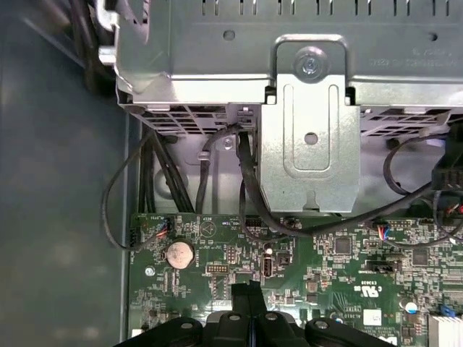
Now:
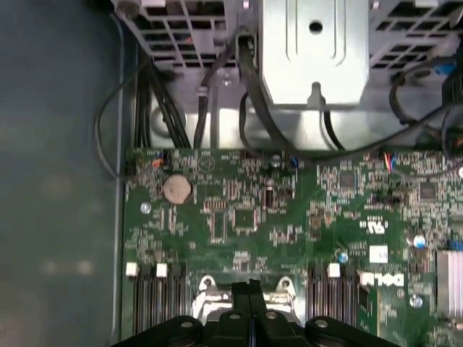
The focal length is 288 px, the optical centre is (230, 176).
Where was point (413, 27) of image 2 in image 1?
[404, 119]
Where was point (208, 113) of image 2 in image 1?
[210, 175]
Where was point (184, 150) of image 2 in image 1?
[186, 215]
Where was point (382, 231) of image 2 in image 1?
[376, 295]
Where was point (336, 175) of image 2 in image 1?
[332, 241]
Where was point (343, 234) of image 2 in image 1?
[338, 298]
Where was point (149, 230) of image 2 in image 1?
[153, 292]
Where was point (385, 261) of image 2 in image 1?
[379, 324]
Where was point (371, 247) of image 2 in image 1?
[365, 310]
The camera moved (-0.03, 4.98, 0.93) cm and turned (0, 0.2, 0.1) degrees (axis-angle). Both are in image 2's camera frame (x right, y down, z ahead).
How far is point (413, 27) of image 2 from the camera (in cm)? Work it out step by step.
Match in image 1: (404, 119)
Lens distortion: small
Corrected for the turn = (404, 119) rotated by (0, -0.2, -0.1) degrees = (403, 119)
Shift in y = 119 - 27 = 92 px
Pixels from centre = 119 - 176 = -57 px
Depth = (focal length × move down - pixels from centre × move ahead) / shift = (288 × 4.98 - (-57) × 0.93) / 92 = (1434.24 - (-53.01)) / 92 = 1487.25 / 92 = 16.2 cm
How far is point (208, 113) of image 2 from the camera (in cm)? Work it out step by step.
Match in image 1: (210, 175)
Lens distortion: small
Corrected for the turn = (210, 175) rotated by (0, -0.2, -0.1) degrees = (209, 175)
Shift in y = 175 - 113 = 62 px
Pixels from centre = 175 - 176 = -1 px
Depth = (focal length × move down - pixels from centre × move ahead) / shift = (288 × 4.98 - (-1) × 0.93) / 62 = (1434.24 - (-0.93)) / 62 = 1435.17 / 62 = 23.1 cm
